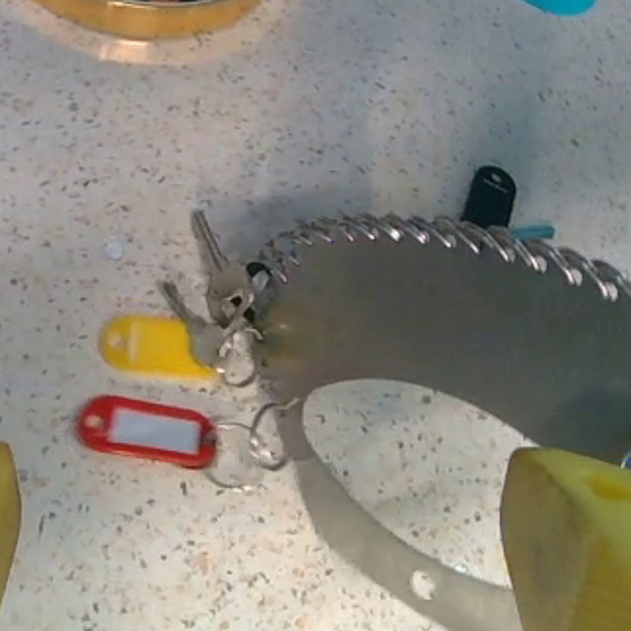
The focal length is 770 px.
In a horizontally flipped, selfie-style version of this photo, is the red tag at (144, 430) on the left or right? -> Right.
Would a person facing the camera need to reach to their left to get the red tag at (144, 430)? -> No.
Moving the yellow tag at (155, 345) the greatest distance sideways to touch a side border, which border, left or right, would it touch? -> Right.
